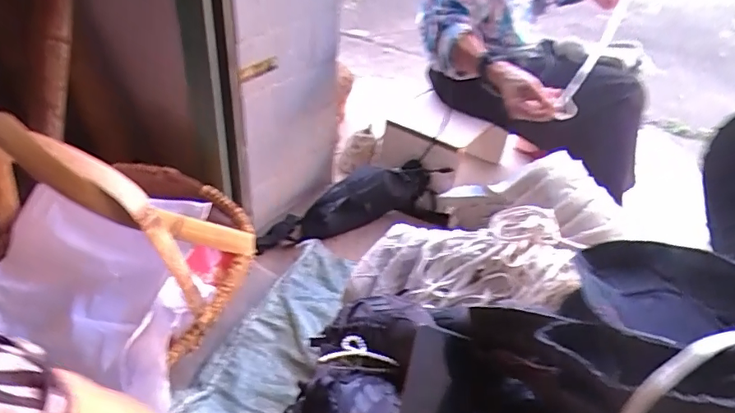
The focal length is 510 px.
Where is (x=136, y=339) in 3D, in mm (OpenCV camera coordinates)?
(-313, 179, 683)

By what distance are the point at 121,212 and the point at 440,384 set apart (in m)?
0.484

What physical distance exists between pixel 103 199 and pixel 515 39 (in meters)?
0.904

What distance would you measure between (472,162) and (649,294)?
1066mm

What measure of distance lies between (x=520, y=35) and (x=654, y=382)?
91.7 cm

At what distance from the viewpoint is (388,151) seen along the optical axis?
4.429 ft

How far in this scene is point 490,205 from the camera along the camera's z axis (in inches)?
43.81

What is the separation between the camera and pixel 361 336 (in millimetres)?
744

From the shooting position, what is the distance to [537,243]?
0.878 m

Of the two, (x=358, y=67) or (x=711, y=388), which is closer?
(x=711, y=388)

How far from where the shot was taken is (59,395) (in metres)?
0.285

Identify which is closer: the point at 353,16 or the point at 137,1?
the point at 137,1

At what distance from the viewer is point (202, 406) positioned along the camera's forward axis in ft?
2.503

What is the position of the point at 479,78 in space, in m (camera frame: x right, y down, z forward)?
(0.238, -0.271, 1.073)

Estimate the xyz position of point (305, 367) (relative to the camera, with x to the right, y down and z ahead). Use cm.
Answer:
(-10.4, 27.0, 84.9)

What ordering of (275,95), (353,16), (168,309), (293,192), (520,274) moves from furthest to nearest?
1. (353,16)
2. (293,192)
3. (275,95)
4. (520,274)
5. (168,309)

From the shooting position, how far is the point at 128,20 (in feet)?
2.832

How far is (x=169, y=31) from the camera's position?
32.25 inches

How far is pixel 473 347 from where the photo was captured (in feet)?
2.243

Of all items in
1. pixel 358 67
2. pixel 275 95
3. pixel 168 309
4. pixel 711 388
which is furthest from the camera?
pixel 358 67

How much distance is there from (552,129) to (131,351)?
1.080m

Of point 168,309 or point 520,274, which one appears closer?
point 168,309

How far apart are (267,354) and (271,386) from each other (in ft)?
0.200
